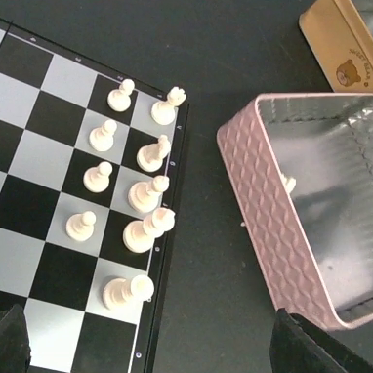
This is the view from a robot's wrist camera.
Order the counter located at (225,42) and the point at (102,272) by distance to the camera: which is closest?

The point at (102,272)

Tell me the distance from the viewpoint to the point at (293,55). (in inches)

16.4in

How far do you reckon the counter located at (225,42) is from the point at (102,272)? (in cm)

25.6cm

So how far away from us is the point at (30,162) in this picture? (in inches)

8.6in

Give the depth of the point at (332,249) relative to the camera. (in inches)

13.3in

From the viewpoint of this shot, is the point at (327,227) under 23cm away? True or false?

False

